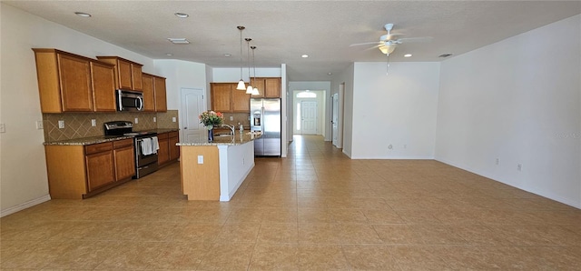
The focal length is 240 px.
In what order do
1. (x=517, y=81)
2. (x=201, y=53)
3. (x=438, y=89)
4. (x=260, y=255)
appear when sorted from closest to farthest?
(x=260, y=255), (x=517, y=81), (x=201, y=53), (x=438, y=89)

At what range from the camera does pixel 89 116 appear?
4137 mm

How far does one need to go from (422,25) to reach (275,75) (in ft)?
14.0

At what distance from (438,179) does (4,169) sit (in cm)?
656

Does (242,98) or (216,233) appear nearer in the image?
(216,233)

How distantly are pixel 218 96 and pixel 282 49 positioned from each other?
281cm

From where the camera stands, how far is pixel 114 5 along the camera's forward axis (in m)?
2.90

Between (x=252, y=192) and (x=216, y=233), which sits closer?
(x=216, y=233)

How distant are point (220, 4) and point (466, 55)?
5.37 meters

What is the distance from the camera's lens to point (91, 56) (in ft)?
13.8

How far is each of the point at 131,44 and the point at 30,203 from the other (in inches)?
122

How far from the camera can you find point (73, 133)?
12.6ft

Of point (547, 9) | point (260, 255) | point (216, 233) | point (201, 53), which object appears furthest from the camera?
point (201, 53)

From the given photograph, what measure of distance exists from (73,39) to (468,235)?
20.2ft

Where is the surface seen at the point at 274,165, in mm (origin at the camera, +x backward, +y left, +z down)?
(-5703, 383, 733)

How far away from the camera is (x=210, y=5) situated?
2891mm

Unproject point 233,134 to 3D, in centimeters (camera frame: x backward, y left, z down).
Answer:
(-423, 101, -2)

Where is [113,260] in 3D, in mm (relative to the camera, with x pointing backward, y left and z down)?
(-2072, 1554, 1093)

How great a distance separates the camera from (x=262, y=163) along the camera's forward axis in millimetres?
6031

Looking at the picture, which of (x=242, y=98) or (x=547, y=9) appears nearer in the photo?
(x=547, y=9)

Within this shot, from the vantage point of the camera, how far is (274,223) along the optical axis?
276 centimetres

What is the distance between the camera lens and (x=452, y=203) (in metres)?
3.35

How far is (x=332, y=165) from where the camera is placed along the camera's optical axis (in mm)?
5672
